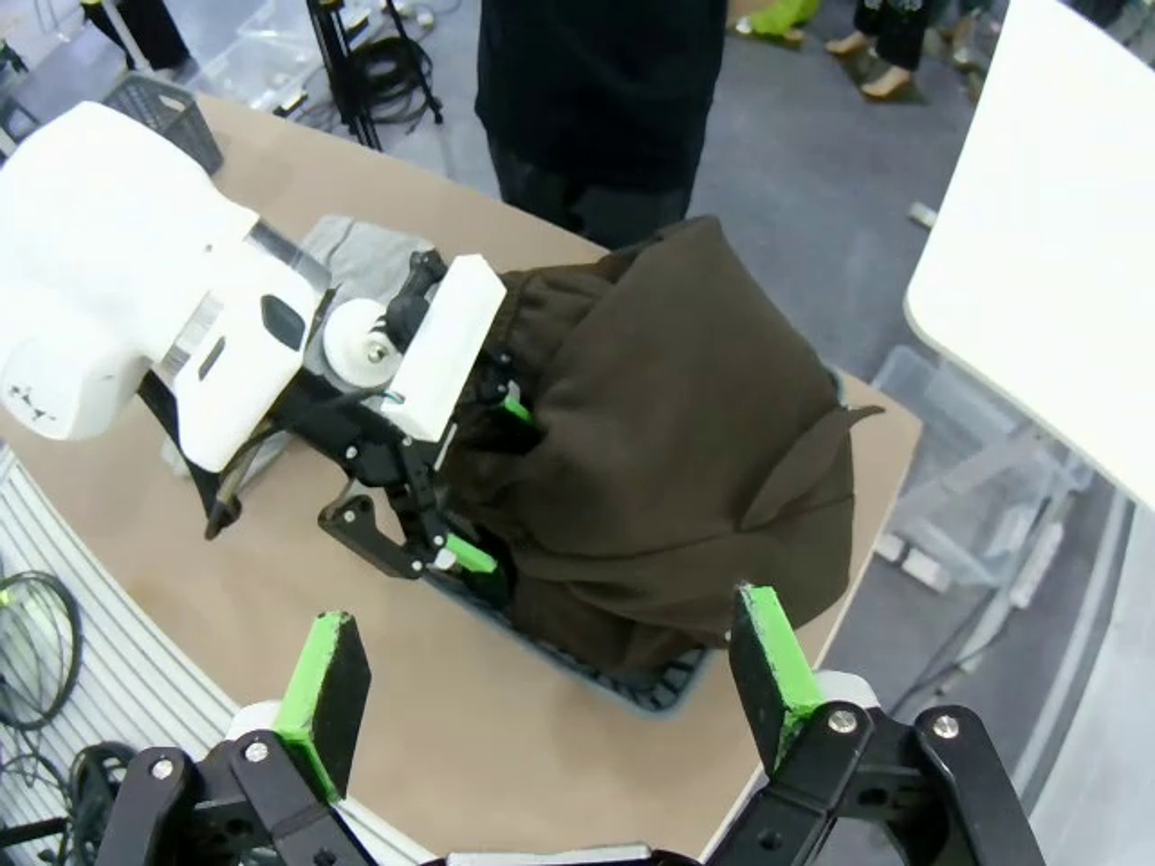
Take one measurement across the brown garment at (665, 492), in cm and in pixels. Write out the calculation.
Physical size ≈ 28.1 cm
Opposite edges: (597, 264), (711, 644)
Apparent size = √((711 - 597)² + (644 - 264)²) = 397 px
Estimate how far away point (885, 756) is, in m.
0.086
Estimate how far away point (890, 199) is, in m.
1.776
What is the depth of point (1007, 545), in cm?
134.2
